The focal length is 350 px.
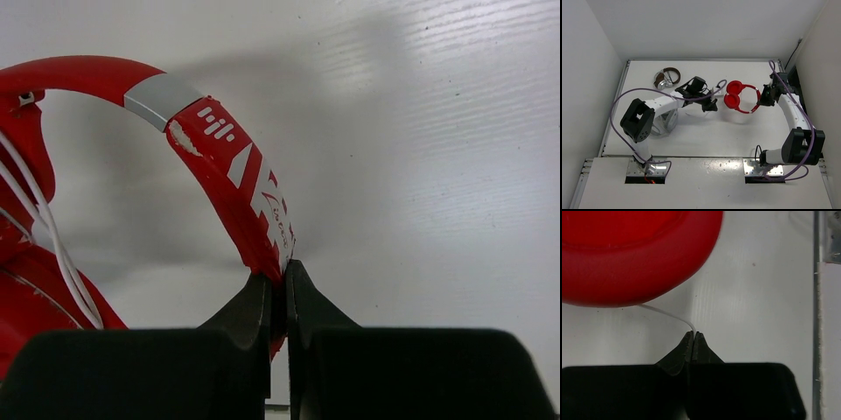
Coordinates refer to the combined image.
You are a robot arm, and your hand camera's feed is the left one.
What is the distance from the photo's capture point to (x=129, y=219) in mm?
318

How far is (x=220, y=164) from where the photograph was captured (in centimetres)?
9.8

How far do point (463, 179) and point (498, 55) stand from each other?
75 millimetres

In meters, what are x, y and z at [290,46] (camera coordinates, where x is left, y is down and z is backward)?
(-0.003, -0.107, -0.219)

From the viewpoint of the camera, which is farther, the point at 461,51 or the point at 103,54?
the point at 103,54

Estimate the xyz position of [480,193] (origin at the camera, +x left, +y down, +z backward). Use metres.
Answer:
(-0.129, -0.014, -0.228)

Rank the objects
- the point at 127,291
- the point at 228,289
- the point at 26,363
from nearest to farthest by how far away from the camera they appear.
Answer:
the point at 26,363 → the point at 228,289 → the point at 127,291

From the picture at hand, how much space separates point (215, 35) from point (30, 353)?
235 mm

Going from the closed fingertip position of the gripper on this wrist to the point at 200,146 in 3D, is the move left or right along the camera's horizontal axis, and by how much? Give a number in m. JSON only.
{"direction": "left", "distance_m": 0.021}

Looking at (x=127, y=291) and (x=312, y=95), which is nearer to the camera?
(x=312, y=95)

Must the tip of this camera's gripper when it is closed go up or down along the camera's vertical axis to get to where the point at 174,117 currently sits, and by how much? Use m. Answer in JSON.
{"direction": "up", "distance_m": 0.048}

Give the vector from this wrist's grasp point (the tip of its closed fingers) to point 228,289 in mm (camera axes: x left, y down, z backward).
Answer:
(51, 49, -176)

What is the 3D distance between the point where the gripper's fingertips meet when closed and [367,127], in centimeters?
12.5

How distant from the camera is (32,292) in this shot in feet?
0.558

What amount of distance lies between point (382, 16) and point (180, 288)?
286 millimetres

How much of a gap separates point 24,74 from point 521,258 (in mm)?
293

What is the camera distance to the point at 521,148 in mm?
210

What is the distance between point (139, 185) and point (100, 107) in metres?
0.068

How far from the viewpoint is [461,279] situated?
0.259 metres

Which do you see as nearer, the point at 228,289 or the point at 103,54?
the point at 103,54

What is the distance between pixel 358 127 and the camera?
0.229 metres

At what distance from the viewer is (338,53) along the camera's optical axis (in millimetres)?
213

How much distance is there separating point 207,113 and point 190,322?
0.306 m

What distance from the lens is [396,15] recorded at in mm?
197

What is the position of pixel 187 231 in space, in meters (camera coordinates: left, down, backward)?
(0.088, 0.016, -0.307)

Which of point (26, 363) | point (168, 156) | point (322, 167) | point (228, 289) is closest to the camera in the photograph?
point (26, 363)

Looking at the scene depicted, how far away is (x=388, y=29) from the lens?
0.201m
